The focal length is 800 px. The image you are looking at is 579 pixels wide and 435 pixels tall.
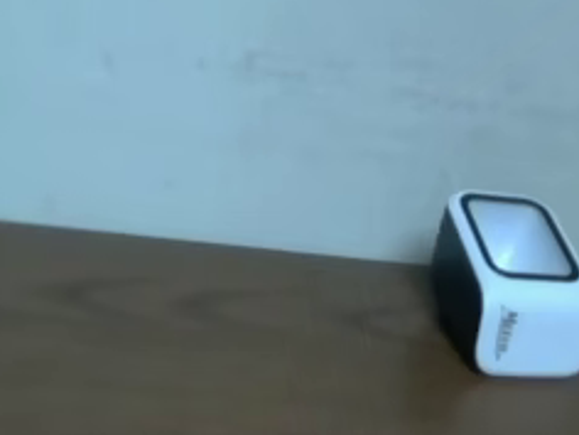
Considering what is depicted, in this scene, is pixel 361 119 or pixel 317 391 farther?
pixel 361 119

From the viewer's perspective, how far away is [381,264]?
652mm

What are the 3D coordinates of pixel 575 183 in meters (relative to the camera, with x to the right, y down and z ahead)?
(0.233, -0.028, 0.651)

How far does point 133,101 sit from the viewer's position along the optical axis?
0.575m

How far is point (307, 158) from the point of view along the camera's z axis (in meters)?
0.610

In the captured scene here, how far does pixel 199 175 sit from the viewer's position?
0.603 m

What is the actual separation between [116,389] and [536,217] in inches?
12.42

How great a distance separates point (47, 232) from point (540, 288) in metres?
0.356

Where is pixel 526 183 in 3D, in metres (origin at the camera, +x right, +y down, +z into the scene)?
(0.191, -0.027, 0.644)

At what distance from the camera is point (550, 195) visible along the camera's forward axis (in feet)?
2.139

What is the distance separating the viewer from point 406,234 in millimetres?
646

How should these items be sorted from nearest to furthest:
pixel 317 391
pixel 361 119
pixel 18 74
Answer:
1. pixel 317 391
2. pixel 18 74
3. pixel 361 119

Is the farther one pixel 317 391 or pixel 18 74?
pixel 18 74

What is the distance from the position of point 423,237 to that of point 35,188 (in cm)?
30.5

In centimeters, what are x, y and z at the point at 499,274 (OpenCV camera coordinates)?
(13.4, 3.6, 50.9)

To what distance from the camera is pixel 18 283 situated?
522 millimetres

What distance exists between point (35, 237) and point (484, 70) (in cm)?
35.7

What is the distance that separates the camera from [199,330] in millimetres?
510

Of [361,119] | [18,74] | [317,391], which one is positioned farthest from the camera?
[361,119]

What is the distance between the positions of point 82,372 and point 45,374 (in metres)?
0.020

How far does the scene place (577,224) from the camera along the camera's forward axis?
2.185 ft

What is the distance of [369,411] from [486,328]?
3.93 inches
